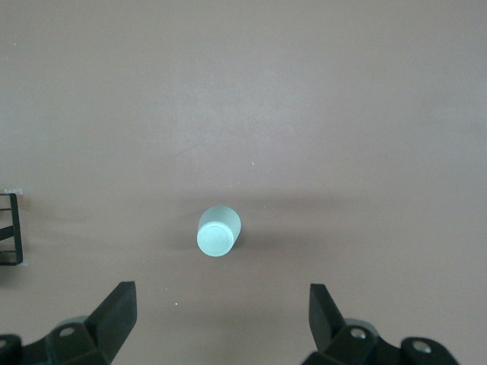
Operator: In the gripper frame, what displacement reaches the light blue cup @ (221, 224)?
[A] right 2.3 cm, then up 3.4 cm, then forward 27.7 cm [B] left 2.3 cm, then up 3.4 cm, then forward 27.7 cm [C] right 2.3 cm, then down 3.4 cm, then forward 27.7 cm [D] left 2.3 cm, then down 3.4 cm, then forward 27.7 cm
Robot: [D] left 2.3 cm, then down 3.4 cm, then forward 27.7 cm
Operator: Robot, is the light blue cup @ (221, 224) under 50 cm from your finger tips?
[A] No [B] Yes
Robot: [B] Yes
